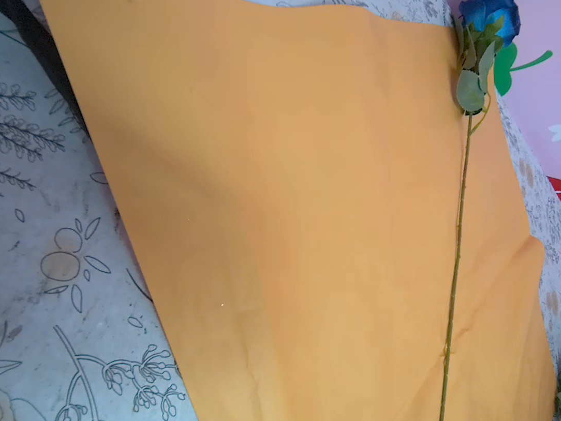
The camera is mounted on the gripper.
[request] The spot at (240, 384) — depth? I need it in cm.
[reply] 17.0 cm, roughly.
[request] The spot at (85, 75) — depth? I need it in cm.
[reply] 14.6 cm, roughly.
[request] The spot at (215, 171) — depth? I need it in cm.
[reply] 18.6 cm, roughly.
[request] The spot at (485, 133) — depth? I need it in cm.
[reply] 45.8 cm, roughly.
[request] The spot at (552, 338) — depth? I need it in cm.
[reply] 54.8 cm, roughly.
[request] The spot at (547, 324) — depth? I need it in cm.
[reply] 53.6 cm, roughly.
